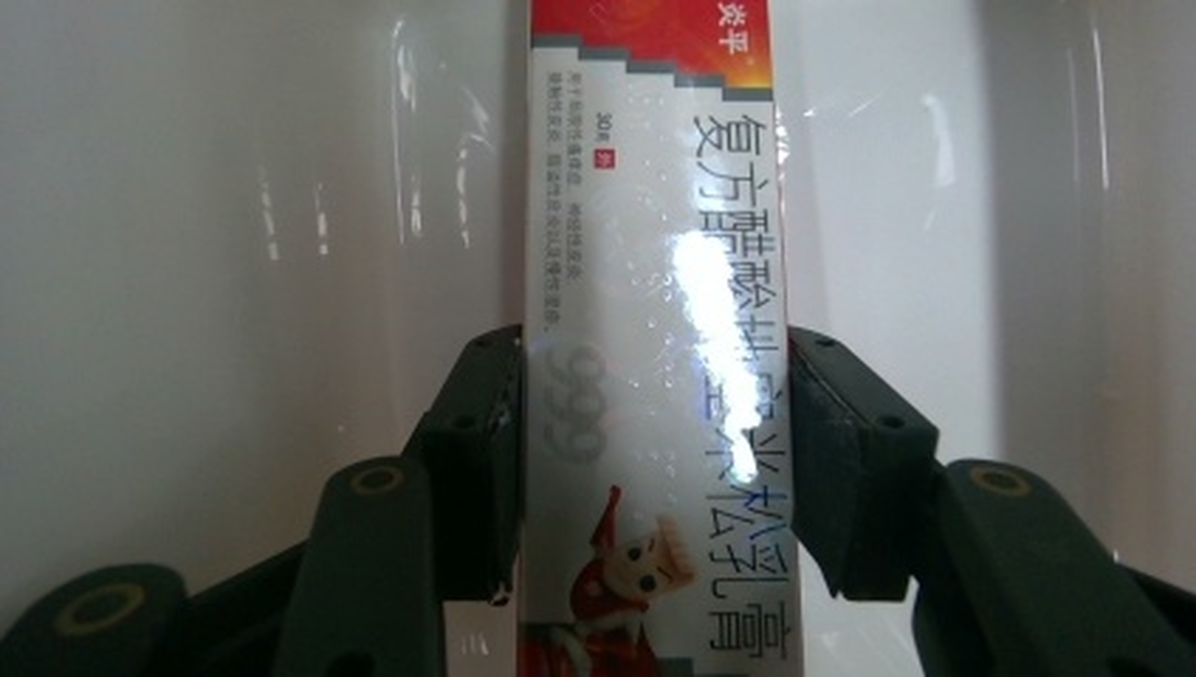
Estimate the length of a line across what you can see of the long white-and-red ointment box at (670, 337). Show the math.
Actual size ≈ 3.7 cm
Opposite edges: (526, 339), (782, 337)
Apparent size = √((782 - 526)² + (339 - 337)²) = 256 px
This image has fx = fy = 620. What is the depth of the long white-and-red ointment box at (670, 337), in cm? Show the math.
Distance = focal length × actual size / apparent size = 620 × 3.7 / 256 = 9.0 cm
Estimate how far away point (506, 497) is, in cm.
7.9
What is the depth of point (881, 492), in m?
0.073
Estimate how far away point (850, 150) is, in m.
0.131
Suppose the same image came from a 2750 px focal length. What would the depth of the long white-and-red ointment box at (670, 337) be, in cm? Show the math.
Distance = focal length × actual size / apparent size = 2750 × 3.7 / 256 = 39.7 cm
